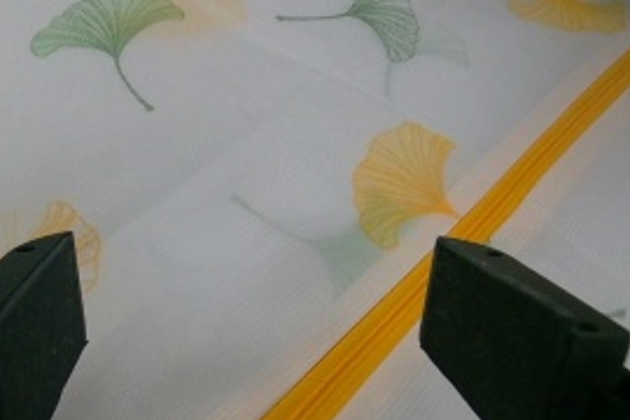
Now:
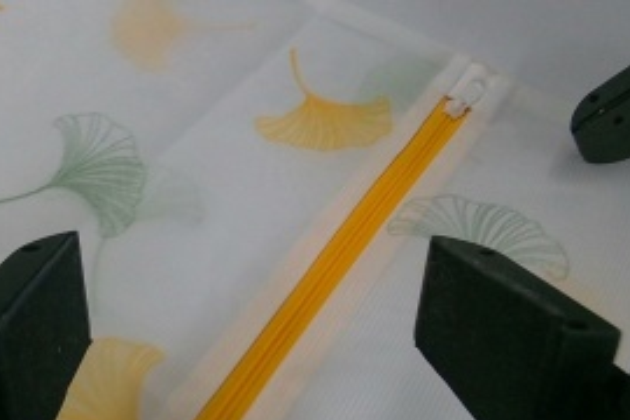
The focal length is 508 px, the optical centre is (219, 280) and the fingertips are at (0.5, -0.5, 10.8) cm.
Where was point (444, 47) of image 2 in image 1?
out of view
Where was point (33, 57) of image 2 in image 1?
out of view
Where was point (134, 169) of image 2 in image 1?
[408, 18]
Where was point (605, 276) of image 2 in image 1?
out of view
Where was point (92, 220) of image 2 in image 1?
[380, 48]
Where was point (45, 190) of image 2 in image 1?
[344, 17]
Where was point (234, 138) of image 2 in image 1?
[491, 11]
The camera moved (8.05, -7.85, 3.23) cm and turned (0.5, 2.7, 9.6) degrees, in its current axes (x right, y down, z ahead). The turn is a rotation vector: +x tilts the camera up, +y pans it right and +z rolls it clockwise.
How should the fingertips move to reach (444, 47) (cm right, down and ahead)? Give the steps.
In image 1: out of view, so can't triangulate
Depth by eye: about 22.8 cm
Right of the camera: about 10.2 cm
Down from the camera: about -10.6 cm
From the fingertips = (right, down, depth) - fingertips = (10.2, -10.6, 22.8) - (0.5, -0.5, 10.8) = (9.7, -10.1, 12.0) cm
Between the fingers? no
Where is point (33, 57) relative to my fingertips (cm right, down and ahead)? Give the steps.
In image 1: out of view, so can't triangulate
Depth by eye: about 20.6 cm
Right of the camera = (x - centre x) * depth / focal length = (33 - 219) * 20.6 / 508 = -7.5 cm
Down from the camera = (y - centre y) * depth / focal length = (57 - 280) * 20.6 / 508 = -9.0 cm
From the fingertips = (right, down, depth) - fingertips = (-7.5, -9.0, 20.6) - (0.5, -0.5, 10.8) = (-8.0, -8.5, 9.8) cm
Between the fingers? no
